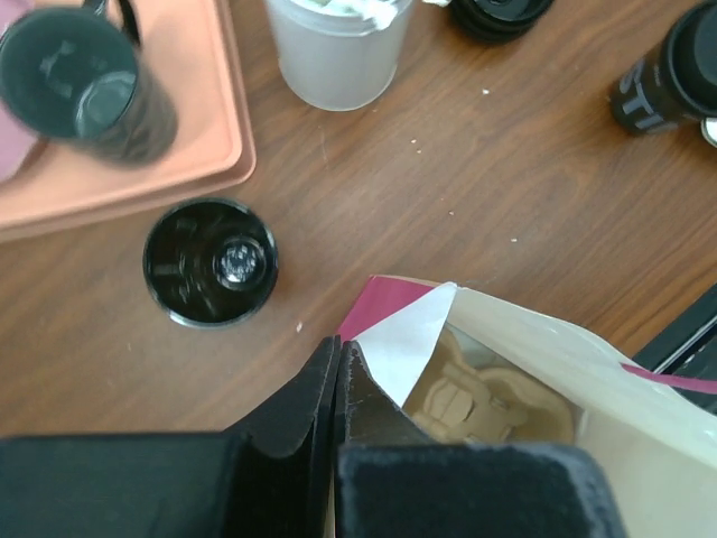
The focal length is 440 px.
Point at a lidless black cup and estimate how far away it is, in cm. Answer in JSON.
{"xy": [210, 263], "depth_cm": 37.8}
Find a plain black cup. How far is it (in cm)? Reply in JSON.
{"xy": [78, 83], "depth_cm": 32.7}
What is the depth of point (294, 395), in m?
0.094
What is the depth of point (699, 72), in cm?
30.7
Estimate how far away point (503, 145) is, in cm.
40.6
